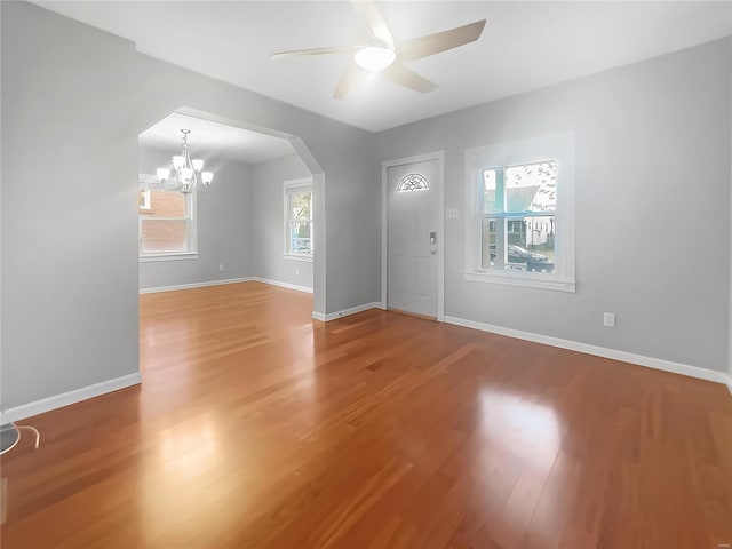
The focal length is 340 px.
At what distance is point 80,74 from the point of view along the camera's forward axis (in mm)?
2256

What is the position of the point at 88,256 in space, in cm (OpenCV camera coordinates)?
(-194, -12, 235)

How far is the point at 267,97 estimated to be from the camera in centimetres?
348

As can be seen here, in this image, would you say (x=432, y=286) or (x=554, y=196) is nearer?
(x=554, y=196)

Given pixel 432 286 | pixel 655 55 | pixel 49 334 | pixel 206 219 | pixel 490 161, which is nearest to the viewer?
pixel 49 334

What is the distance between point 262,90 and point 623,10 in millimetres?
2939

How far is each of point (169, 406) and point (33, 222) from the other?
4.74 feet

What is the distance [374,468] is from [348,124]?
13.3 ft

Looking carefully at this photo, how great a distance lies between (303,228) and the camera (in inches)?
264

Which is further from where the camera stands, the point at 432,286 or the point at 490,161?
the point at 432,286

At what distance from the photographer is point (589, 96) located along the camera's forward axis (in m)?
3.06

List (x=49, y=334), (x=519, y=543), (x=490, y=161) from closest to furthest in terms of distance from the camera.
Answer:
(x=519, y=543) → (x=49, y=334) → (x=490, y=161)

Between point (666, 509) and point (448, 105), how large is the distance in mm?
3757

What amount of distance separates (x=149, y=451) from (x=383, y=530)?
1307 millimetres

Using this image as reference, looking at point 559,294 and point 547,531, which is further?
point 559,294

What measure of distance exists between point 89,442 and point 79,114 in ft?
6.81

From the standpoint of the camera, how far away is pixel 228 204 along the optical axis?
709cm

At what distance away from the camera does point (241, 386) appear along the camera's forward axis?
253 centimetres

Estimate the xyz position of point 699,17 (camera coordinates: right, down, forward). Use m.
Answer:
(2.22, -1.71, 2.24)

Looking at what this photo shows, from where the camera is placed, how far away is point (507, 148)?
3586mm

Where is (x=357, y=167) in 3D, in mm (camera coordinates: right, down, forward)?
(-118, -1473, 4629)

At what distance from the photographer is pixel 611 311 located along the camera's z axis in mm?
3059

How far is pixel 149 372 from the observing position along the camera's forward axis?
2.78 meters
